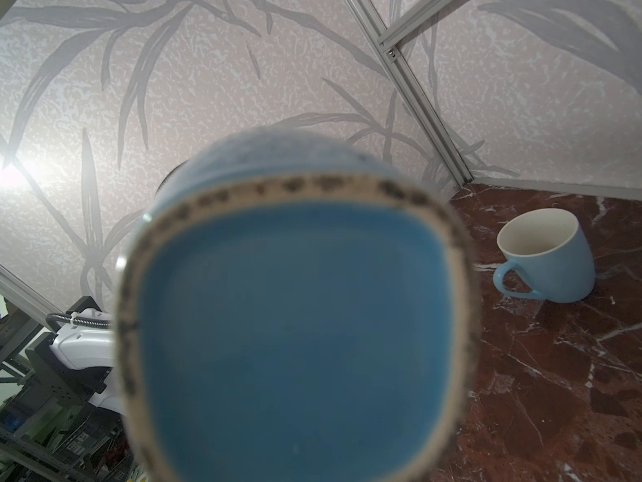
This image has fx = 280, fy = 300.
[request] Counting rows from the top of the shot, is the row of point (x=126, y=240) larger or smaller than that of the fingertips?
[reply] Smaller.
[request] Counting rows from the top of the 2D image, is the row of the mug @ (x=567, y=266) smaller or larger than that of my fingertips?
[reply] Smaller.
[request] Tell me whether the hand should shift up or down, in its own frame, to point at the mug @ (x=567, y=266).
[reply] Down.
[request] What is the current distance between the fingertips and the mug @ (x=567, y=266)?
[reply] Roughly 428 mm.
